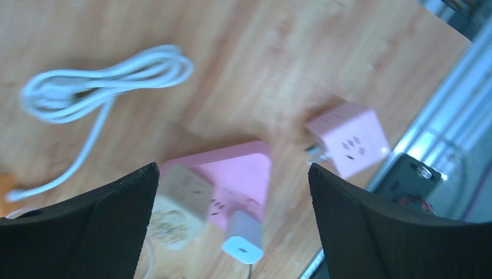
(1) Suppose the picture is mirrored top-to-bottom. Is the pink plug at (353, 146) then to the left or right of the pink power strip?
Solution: right
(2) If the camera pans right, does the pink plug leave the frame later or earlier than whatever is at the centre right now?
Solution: later
